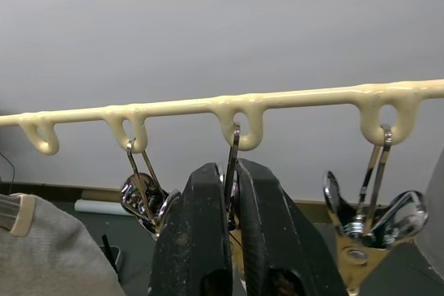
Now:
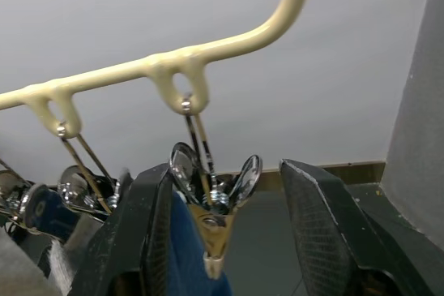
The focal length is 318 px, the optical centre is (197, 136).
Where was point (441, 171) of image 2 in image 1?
out of view
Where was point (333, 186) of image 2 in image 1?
on the gripper
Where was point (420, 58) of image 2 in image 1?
out of view
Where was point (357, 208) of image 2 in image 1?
on the gripper
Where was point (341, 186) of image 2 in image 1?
on the gripper
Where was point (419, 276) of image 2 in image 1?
on the gripper
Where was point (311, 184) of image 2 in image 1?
on the gripper
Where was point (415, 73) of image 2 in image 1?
out of view
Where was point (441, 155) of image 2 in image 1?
out of view
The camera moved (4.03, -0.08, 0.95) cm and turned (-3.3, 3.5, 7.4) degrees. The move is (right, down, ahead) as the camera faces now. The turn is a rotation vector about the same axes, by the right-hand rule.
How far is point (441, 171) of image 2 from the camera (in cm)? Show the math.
Match in image 1: out of view, so can't triangulate
Estimated depth ≈ 76.5 cm
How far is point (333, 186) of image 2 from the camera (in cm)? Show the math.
Match in image 1: it moves with the camera, so can't triangulate
Estimated depth ≈ 7.8 cm
